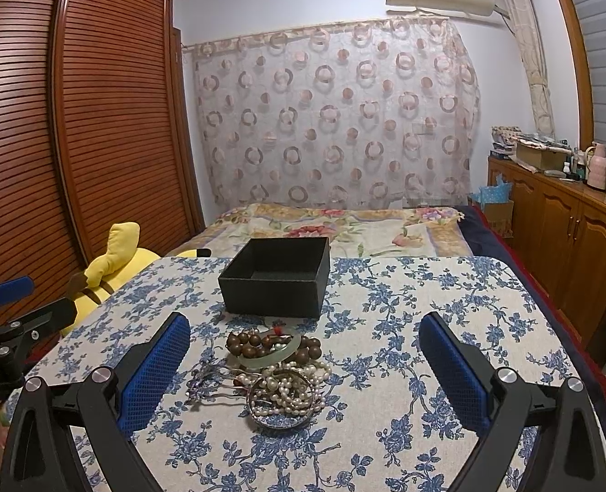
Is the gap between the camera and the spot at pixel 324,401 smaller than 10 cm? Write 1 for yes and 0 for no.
0
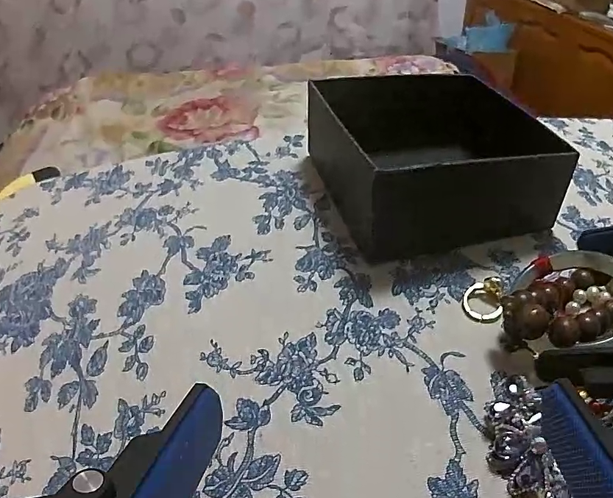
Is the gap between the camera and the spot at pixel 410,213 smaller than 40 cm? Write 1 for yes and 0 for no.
1
